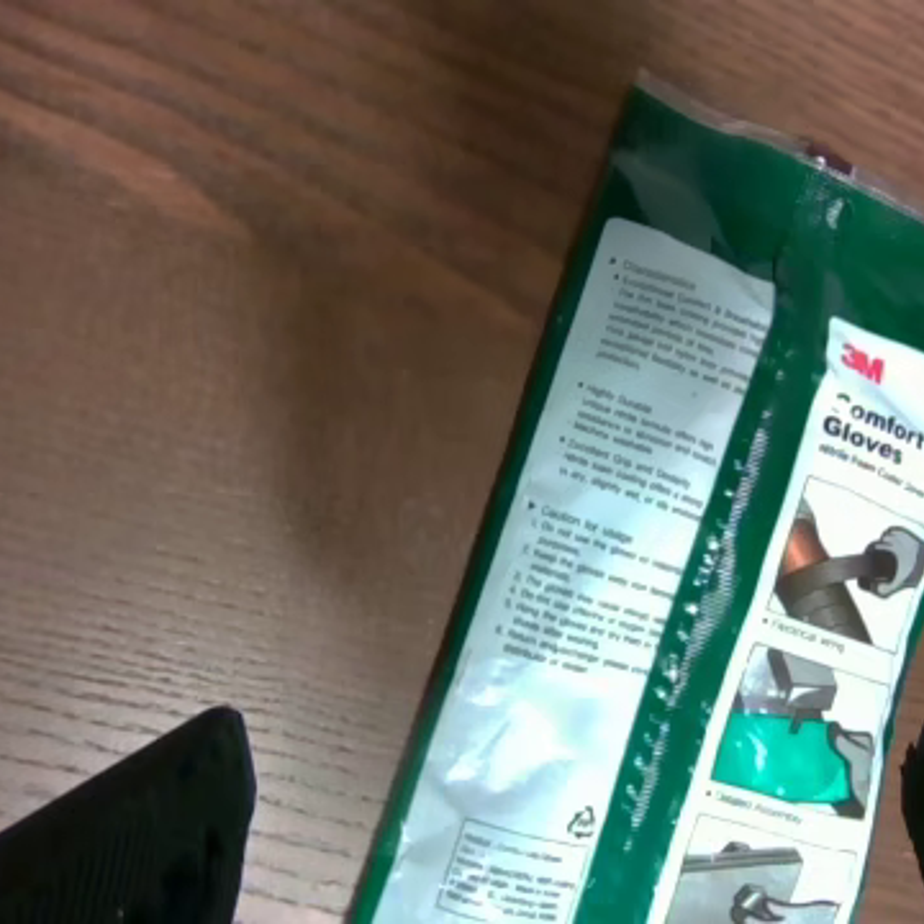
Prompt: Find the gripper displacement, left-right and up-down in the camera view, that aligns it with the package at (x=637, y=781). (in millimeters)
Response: Right 17 mm, down 97 mm.

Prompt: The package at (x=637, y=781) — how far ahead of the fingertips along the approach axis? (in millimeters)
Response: 87 mm.

